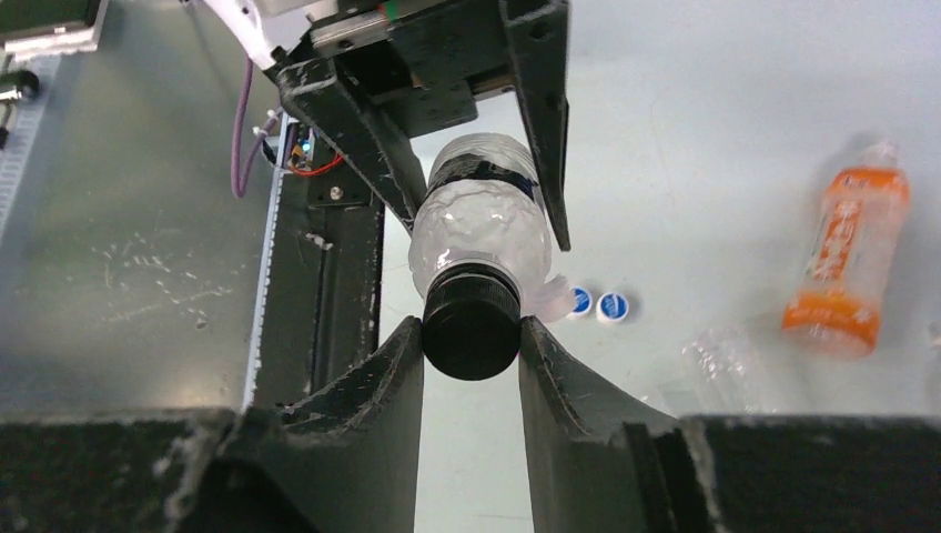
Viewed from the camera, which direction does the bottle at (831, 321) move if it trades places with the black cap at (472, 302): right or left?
Left.
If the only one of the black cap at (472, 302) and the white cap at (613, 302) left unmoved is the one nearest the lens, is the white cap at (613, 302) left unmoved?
No.
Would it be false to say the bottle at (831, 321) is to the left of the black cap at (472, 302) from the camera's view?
Yes.
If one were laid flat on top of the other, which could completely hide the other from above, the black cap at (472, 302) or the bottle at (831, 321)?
The bottle.
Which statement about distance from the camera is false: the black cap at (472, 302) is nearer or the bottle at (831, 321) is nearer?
The bottle is nearer.
